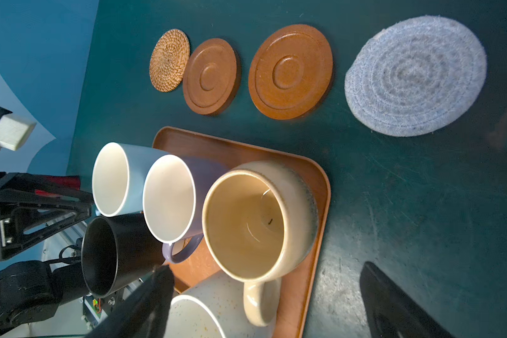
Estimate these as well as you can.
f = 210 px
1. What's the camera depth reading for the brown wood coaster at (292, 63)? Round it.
10 in
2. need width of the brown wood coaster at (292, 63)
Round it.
4 in
